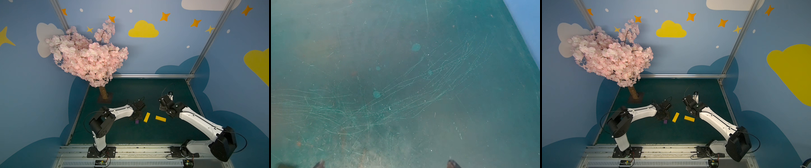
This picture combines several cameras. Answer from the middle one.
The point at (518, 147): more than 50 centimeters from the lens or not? no
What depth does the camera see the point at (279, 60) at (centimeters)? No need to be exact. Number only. 24
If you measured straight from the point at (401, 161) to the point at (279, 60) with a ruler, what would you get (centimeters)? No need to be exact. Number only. 27
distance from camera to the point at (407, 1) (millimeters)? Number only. 344
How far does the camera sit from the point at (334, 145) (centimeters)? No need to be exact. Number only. 22
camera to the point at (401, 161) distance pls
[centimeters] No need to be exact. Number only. 24
